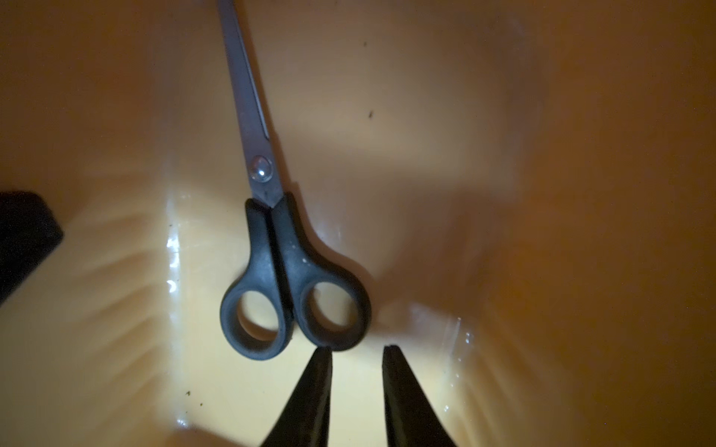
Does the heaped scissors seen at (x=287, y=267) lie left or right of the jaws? left
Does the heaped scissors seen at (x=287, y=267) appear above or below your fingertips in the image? above
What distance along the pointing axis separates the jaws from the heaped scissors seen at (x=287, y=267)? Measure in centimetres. 3.1
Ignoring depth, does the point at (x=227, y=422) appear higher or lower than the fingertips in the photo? lower
